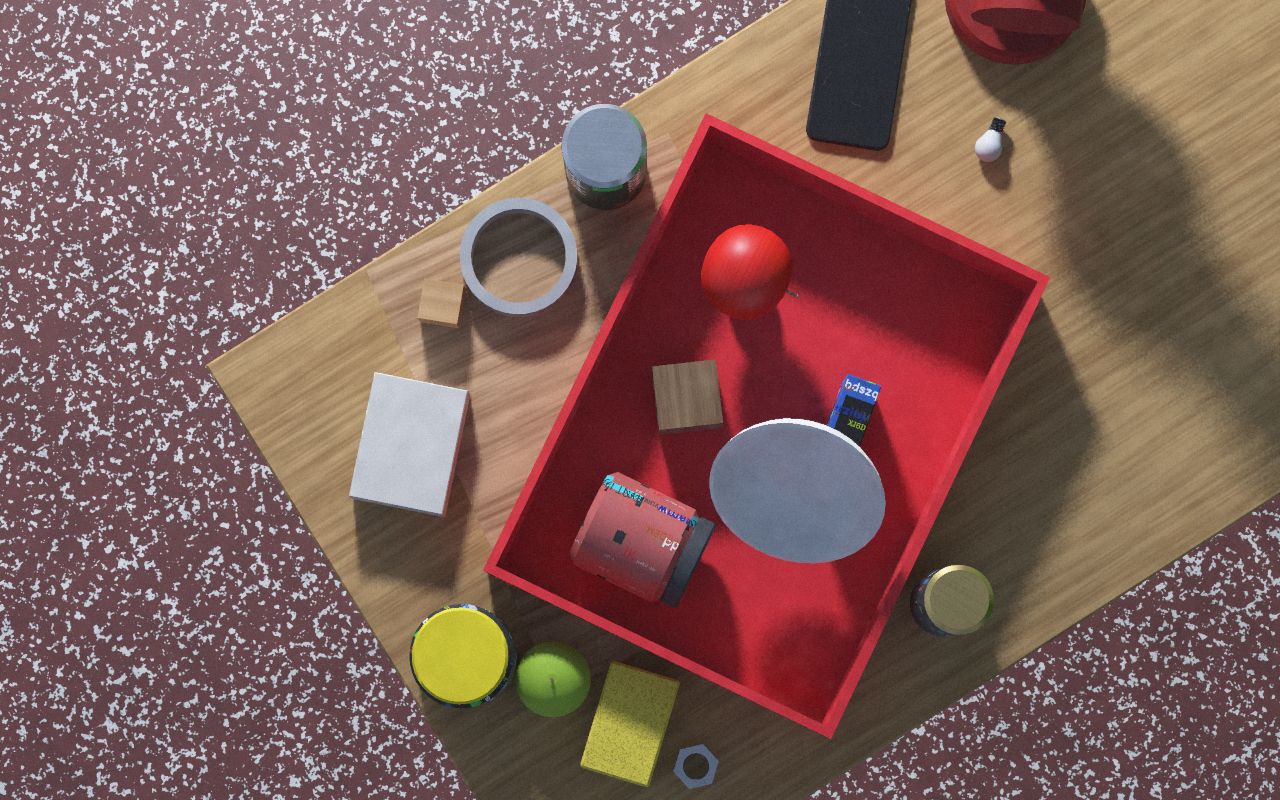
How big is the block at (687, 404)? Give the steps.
Physical size ≈ 5.4 cm
Endpoints: (683, 363), (691, 430)
Size in pixels = sqrt((691 - 683)^2 + (430 - 363)^2) = 67 px
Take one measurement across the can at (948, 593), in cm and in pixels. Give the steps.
Physical size ≈ 5.1 cm
Endpoints: (941, 569), (962, 634)
Size in pixels = sqrt((962 - 941)^2 + (634 - 569)^2) = 68 px
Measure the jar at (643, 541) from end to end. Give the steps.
Physical size ≈ 9.4 cm
Endpoints: (587, 514), (696, 566)
Size in pixels = sqrt((696 - 587)^2 + (566 - 514)^2) = 121 px
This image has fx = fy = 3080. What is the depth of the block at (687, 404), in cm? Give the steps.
Distance from the camera = focal length * physical size / size in pixels = 3080 * 5.4 / 67 = 248.2 cm
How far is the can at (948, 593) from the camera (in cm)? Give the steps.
Distance from the camera = focal length * physical size / size in pixels = 3080 * 5.1 / 68 = 231.0 cm
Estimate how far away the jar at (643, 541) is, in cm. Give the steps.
Distance from the camera = focal length * physical size / size in pixels = 3080 * 9.4 / 121 = 239.3 cm
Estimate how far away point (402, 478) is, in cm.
243.7
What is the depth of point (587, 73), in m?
3.428
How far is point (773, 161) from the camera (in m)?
2.447
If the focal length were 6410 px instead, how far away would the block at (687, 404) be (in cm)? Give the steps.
Distance from the camera = focal length * physical size / size in pixels = 6410 * 5.4 / 67 = 516.6 cm
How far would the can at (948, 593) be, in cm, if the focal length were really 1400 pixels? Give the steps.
Distance from the camera = focal length * physical size / size in pixels = 1400 * 5.1 / 68 = 105.0 cm
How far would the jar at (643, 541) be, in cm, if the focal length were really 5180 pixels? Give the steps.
Distance from the camera = focal length * physical size / size in pixels = 5180 * 9.4 / 121 = 402.4 cm
